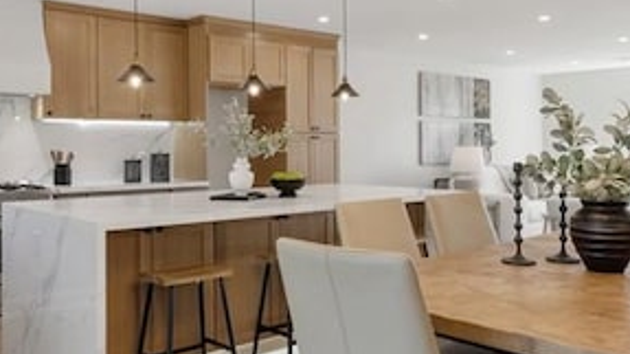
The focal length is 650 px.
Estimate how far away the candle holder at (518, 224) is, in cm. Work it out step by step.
Edges: (522, 162), (511, 266)
True size ≈ 39.7 cm
Size in the image = √((522 - 511)² + (266 - 162)²) = 105 px
Distance from the camera = focal length × true size / size in the image = 650 × 39.7 / 105 = 245.8 cm
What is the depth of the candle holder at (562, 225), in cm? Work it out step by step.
Edges: (561, 186), (574, 265)
True size ≈ 30.9 cm
Size in the image = √((574 - 561)² + (265 - 186)²) = 80 px
Distance from the camera = focal length × true size / size in the image = 650 × 30.9 / 80 = 251.1 cm
